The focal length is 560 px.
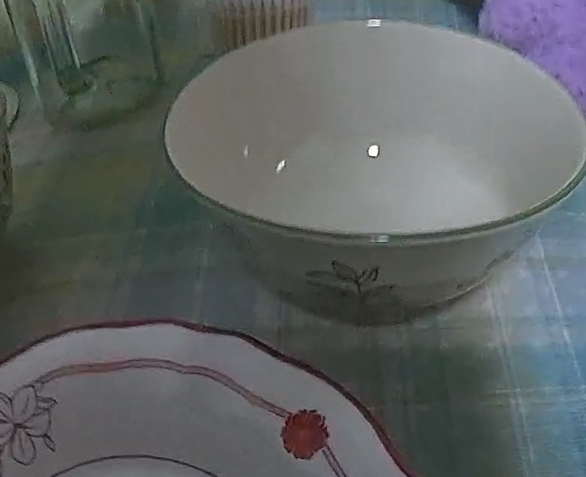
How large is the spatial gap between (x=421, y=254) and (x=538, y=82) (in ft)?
0.308

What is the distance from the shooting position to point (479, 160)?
0.195 meters

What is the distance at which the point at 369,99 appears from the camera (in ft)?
0.689

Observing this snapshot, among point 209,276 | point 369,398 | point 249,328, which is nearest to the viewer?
point 369,398

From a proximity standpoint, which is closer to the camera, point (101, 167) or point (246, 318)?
point (246, 318)

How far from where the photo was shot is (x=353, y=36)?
21.0 centimetres

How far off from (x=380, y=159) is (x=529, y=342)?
0.285 feet

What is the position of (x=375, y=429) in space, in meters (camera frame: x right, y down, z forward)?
(0.020, 0.046, 0.129)

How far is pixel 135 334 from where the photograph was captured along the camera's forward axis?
15.9 centimetres

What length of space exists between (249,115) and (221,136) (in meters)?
0.018

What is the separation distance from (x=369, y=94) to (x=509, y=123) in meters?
0.054

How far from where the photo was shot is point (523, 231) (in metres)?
0.131

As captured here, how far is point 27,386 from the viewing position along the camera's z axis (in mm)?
155

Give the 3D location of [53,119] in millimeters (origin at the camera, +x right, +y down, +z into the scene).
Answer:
(-146, -80, 318)

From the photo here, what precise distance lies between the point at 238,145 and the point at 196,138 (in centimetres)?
2.2

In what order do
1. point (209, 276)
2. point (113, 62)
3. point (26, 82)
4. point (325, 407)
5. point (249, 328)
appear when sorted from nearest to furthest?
point (325, 407), point (249, 328), point (209, 276), point (113, 62), point (26, 82)

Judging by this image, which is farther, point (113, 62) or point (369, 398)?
point (113, 62)

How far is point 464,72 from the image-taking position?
0.197 meters

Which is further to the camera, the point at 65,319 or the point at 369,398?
the point at 65,319

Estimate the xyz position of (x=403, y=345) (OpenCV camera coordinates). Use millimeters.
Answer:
(38, 36, 185)

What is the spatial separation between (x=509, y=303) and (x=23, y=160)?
276 mm

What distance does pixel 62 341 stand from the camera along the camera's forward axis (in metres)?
0.162

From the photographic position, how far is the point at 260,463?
0.458ft
